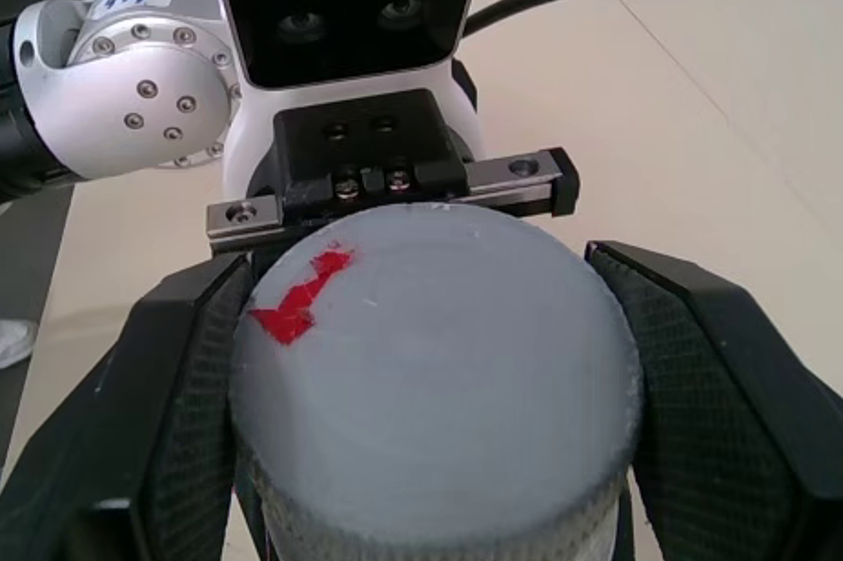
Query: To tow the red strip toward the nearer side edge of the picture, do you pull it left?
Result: yes
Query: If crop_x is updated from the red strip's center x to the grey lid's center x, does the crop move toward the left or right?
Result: right
